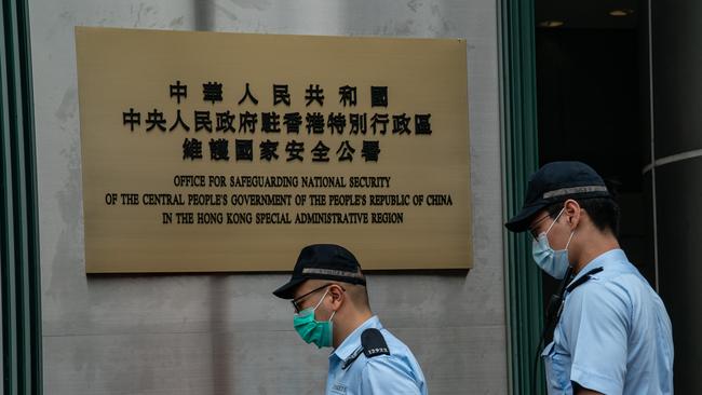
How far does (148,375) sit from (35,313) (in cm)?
63

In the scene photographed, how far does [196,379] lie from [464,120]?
77.1 inches

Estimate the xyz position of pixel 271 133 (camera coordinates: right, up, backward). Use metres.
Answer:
(-0.40, 0.33, -5.85)

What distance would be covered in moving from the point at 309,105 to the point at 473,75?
0.94m

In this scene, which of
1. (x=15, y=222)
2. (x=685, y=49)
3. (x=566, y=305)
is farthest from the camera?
(x=685, y=49)

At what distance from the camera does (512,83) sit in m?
6.24

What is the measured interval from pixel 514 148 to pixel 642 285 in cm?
289

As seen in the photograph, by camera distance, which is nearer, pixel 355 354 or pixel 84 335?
pixel 355 354

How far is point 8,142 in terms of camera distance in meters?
5.45

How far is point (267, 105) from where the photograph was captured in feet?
19.2

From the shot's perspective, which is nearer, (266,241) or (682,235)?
(266,241)

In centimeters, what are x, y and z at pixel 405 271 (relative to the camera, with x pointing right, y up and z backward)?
(29, -39, -603)

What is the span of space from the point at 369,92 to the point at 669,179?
2.18 m

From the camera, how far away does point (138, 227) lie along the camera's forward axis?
568cm

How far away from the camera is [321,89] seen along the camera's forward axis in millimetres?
5957

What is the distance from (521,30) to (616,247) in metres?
3.03

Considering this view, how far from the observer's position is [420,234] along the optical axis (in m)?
6.02

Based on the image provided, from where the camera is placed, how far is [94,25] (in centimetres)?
572

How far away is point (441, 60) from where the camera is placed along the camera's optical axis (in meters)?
6.15

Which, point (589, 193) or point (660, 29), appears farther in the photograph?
point (660, 29)

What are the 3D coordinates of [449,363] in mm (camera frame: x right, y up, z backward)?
(520, -872, -6051)

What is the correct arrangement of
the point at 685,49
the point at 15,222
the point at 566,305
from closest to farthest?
the point at 566,305, the point at 15,222, the point at 685,49

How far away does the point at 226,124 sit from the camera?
5.80 meters
